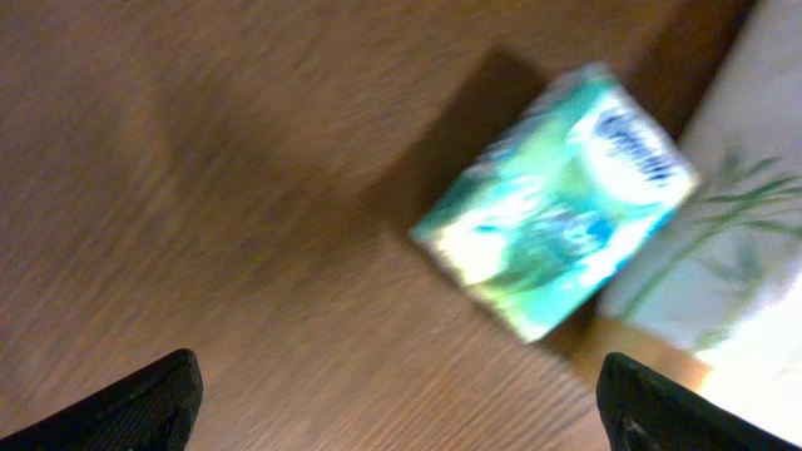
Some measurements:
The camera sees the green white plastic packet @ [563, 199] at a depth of 5 inches.
